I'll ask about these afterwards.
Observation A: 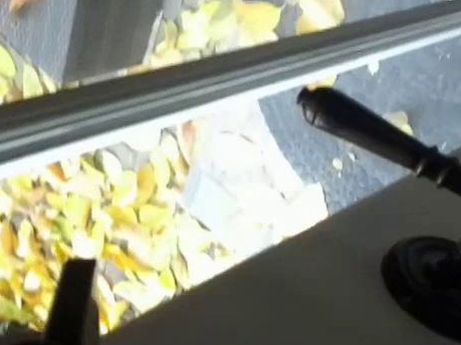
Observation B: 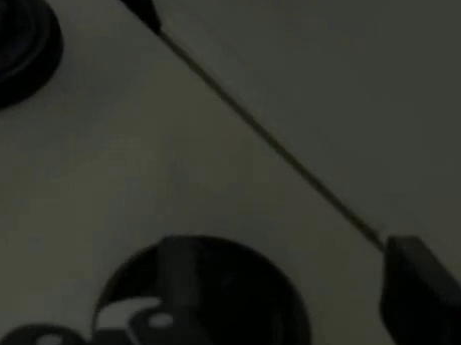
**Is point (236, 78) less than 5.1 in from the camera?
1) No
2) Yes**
1) No

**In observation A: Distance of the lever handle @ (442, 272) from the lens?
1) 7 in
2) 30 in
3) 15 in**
3) 15 in

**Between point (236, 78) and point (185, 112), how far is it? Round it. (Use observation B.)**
1 in

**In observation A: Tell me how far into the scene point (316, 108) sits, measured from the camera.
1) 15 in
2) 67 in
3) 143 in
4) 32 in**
1) 15 in

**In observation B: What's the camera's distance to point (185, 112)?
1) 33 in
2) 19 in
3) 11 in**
3) 11 in

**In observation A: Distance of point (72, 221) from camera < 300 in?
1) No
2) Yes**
2) Yes

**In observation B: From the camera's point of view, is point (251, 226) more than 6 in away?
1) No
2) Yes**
2) Yes

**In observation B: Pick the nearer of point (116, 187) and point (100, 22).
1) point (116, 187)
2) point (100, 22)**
1) point (116, 187)

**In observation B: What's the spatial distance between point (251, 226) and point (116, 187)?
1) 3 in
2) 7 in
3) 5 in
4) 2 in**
4) 2 in

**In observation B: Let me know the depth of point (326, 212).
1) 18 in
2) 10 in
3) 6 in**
2) 10 in

